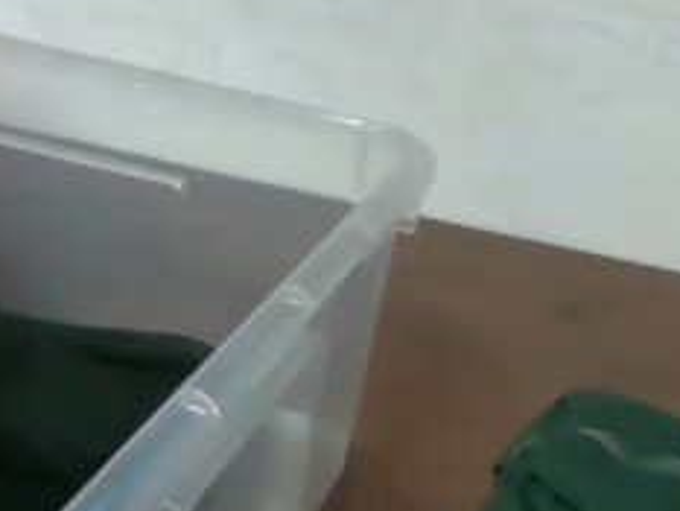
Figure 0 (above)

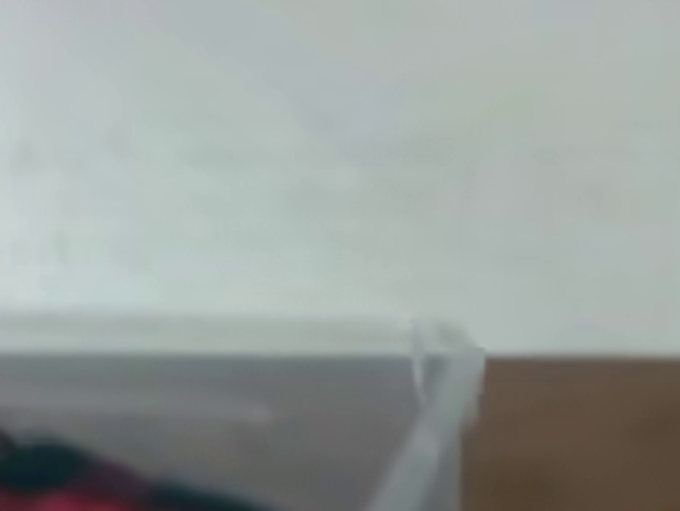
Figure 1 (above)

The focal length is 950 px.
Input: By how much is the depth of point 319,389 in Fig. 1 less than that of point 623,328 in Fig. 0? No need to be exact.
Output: 12 centimeters
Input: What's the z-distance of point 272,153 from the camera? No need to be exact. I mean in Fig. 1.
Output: 64 centimeters
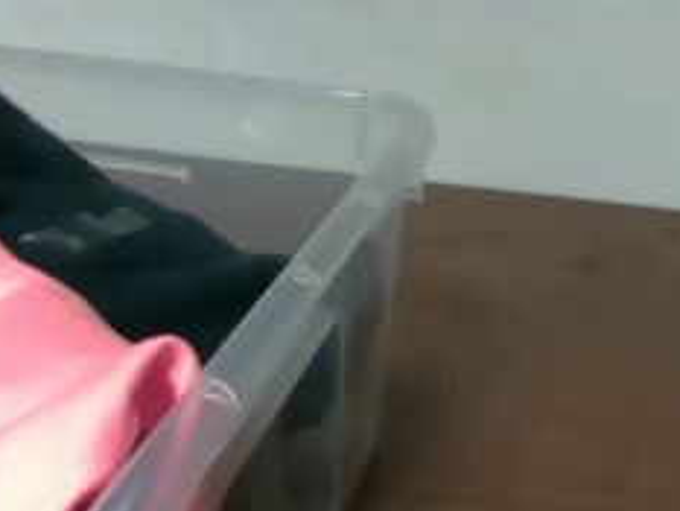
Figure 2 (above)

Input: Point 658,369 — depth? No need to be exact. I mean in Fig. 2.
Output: 43 centimeters
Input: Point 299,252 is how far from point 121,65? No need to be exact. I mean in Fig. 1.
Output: 16 centimeters
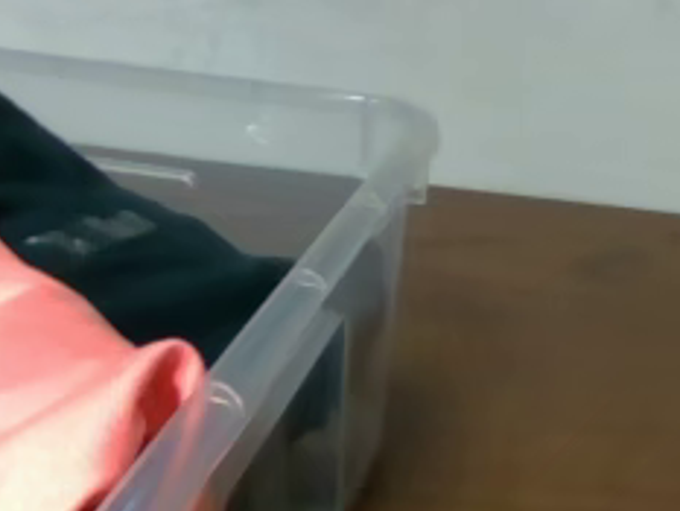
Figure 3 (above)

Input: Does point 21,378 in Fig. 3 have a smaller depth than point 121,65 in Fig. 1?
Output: Yes
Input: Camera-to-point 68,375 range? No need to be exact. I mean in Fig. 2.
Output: 20 centimeters
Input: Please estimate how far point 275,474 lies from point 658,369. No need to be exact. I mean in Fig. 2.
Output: 20 centimeters
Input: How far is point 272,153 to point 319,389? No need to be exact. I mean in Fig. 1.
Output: 28 centimeters
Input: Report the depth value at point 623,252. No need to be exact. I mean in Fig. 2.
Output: 54 centimeters
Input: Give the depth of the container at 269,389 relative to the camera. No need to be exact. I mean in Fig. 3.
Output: 21 centimeters
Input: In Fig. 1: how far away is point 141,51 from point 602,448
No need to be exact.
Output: 38 centimeters
